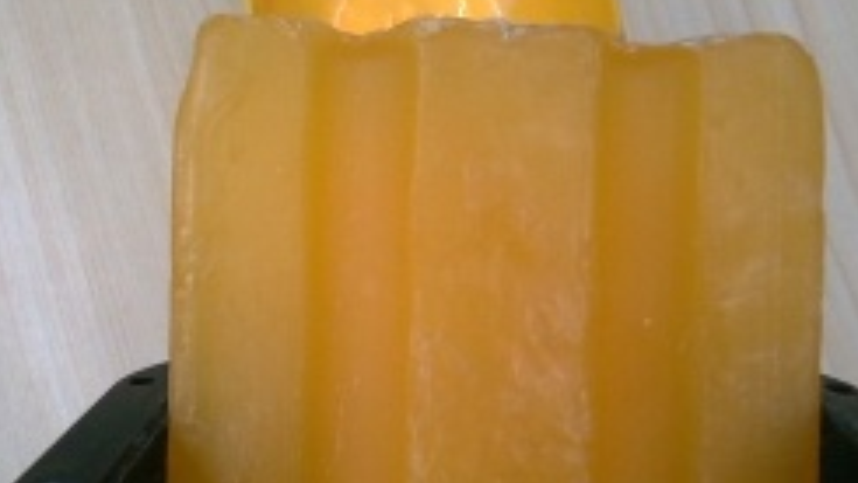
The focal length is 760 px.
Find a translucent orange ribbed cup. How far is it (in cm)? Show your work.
Pixel: (495, 400)
Edge pixels: (169, 389), (817, 400)
Size in pixels = √((817 − 169)² + (400 − 389)²) = 648 px
Actual size ≈ 6.4 cm
Depth = focal length × actual size / size in pixels = 760 × 6.4 / 648 = 7.5 cm
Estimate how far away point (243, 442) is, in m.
0.075
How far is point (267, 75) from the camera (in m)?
0.075
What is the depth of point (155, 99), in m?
0.208
